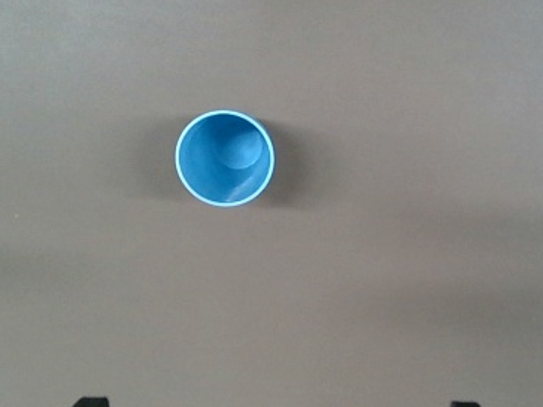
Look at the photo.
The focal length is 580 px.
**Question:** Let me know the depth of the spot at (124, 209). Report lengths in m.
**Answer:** 0.593 meters

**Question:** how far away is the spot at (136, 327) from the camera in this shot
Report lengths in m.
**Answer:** 0.617 meters

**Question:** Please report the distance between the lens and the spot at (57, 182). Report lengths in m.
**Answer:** 0.590 meters

